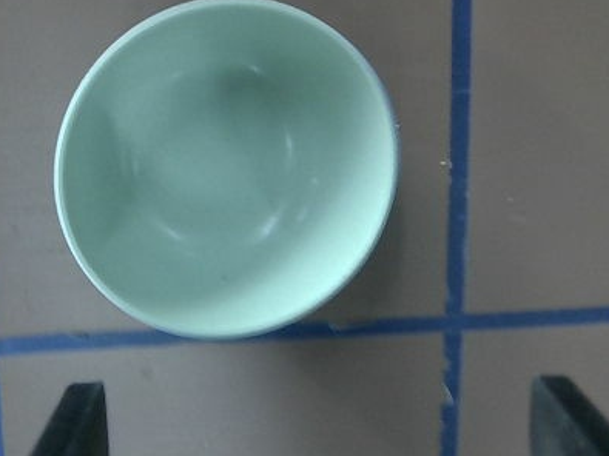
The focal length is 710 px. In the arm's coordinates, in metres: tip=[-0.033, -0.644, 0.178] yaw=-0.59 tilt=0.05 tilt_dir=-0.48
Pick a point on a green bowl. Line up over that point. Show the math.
Green bowl: at (228, 145)
Spot straight below the gripper: (267, 218)
Offset right in the image ≈ -0.017 m
Offset up in the image ≈ 0.037 m
Image right, in the arm's axes = (cos(yaw), sin(yaw)) = (cos(-0.59), sin(-0.59)) = (0.831, -0.556)
Image up, in the arm's axes = (-sin(yaw), cos(yaw)) = (0.556, 0.831)
Move = offset right × image right + offset up × image up = -0.017 × (0.831, -0.556) + 0.037 × (0.556, 0.831) = (0.006, 0.040) m
Goal = tip + move = (-0.033, -0.644) + (0.006, 0.040) = (-0.027, -0.604) m
Distance to move = √(0.006² + 0.040²) = 0.040 m
Already lined up (within 0.02 m)? 0.040 ≥ 0.02, so no
